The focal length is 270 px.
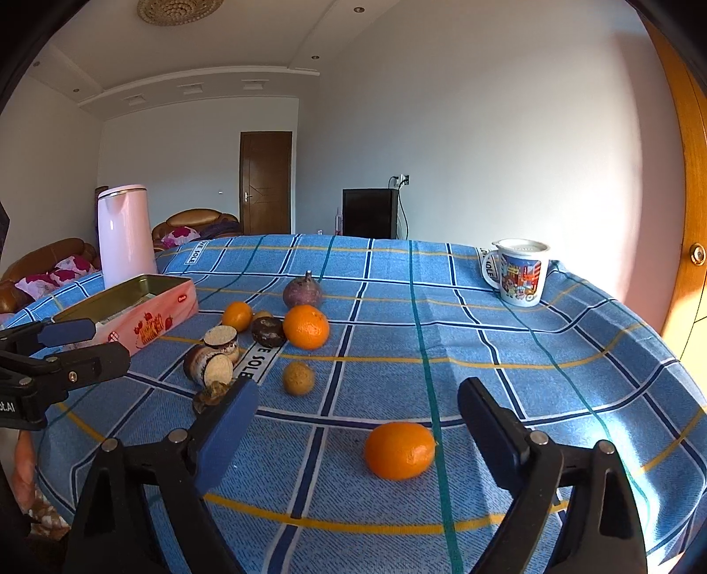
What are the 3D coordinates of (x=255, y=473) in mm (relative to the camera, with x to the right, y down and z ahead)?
(-60, 101, 131)

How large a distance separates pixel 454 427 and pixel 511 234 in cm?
123.0

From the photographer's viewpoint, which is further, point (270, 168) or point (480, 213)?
point (270, 168)

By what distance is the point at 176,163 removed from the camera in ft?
10.249

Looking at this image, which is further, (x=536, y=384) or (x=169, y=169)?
(x=169, y=169)

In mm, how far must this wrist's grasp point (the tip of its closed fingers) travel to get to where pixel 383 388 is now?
91

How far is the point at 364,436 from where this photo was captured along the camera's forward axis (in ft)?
0.541

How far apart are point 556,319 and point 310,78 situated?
170.73 inches

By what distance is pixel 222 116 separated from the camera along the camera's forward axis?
10.490ft

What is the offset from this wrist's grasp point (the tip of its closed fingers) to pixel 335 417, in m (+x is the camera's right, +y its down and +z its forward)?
(-0.017, 0.044, 0.052)

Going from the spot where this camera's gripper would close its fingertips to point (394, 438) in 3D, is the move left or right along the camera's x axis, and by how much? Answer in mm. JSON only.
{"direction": "right", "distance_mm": 19}

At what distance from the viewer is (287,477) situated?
0.132 m

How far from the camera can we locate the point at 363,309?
0.362 m

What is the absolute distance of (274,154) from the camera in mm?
3934

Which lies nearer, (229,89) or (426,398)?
(426,398)

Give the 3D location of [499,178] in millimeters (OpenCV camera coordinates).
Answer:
(694, -613, 1084)

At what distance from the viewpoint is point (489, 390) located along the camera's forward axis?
0.677ft

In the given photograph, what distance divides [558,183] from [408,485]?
1.224 metres

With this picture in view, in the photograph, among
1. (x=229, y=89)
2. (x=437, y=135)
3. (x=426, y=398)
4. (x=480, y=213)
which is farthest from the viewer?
(x=229, y=89)

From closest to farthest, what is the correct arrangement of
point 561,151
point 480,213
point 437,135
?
point 561,151, point 480,213, point 437,135

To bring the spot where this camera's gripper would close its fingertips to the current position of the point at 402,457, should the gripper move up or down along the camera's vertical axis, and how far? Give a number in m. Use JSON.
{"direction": "down", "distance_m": 0.043}

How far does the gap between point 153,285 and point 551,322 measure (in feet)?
2.051

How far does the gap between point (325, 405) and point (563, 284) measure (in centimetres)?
43.8

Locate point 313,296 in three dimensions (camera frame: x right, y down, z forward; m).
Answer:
(-0.053, -0.010, 0.334)

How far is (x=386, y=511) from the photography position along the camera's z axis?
0.113 m

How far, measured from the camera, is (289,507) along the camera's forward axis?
4.42 inches

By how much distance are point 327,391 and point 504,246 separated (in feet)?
1.209
